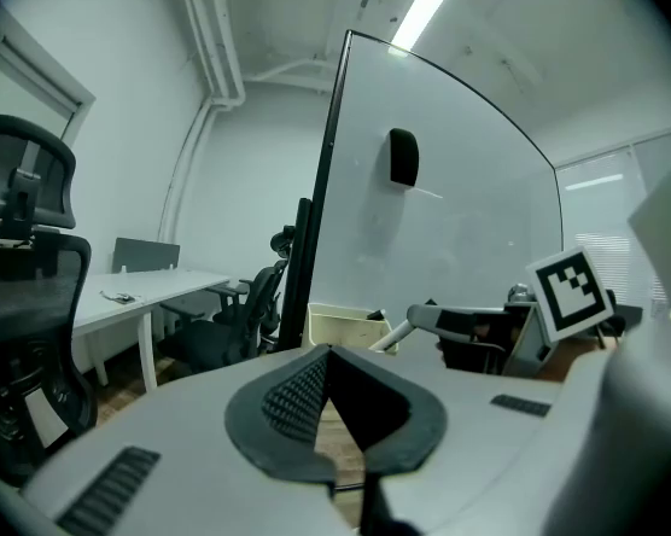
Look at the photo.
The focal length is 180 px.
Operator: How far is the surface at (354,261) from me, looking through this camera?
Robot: I'd say 0.31m.
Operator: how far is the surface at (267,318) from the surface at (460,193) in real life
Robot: Roughly 1.62m in a straight line.
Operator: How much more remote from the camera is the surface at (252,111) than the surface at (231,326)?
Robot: Depth difference is 0.40m.
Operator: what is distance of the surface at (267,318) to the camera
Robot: Somewhere near 1.55m.
